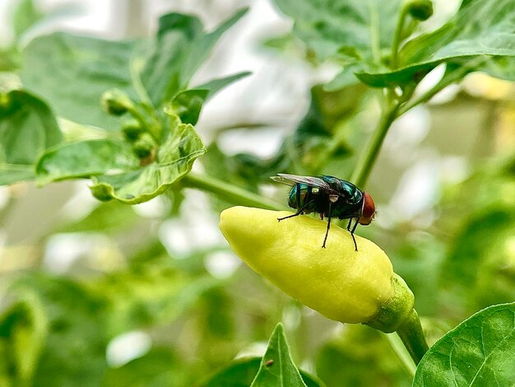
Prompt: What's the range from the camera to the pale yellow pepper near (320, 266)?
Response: 85mm

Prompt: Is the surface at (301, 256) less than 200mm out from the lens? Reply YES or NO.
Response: YES

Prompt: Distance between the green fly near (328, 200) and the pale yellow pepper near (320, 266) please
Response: 9mm

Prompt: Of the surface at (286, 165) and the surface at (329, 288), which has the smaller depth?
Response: the surface at (329, 288)

